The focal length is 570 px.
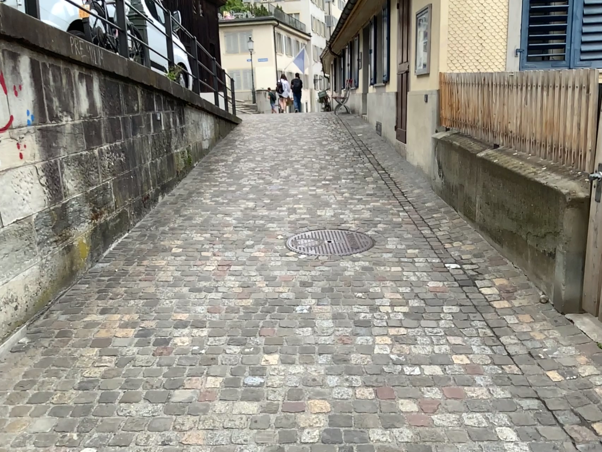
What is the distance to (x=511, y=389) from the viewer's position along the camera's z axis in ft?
8.26

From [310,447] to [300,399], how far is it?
0.33 meters

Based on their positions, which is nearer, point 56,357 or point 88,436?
point 88,436

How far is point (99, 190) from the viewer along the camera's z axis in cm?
434

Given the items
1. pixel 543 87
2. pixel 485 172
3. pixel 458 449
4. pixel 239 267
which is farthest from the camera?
pixel 485 172

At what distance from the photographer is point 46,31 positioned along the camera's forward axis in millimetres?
3420

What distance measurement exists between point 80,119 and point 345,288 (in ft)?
7.23

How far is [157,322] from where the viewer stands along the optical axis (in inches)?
127

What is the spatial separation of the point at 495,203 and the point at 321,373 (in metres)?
2.22

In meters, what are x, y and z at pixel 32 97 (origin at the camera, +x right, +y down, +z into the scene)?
(-1.55, -0.74, 3.29)

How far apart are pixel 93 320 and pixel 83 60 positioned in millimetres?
1870

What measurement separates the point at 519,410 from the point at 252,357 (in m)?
1.26

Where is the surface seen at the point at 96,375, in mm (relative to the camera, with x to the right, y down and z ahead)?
(-970, 711, 2690)

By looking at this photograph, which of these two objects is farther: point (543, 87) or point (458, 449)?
point (543, 87)

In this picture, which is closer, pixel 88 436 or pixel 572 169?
pixel 88 436

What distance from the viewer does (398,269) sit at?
397 cm

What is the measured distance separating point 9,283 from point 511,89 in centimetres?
344

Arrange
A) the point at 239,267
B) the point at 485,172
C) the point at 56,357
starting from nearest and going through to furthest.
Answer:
the point at 56,357
the point at 239,267
the point at 485,172

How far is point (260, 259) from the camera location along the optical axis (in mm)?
4215

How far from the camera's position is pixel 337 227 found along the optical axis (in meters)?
4.99

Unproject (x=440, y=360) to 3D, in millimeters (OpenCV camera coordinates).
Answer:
(686, 659, 2781)

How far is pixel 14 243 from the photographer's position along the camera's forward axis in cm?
305

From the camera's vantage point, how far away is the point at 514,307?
3322 mm
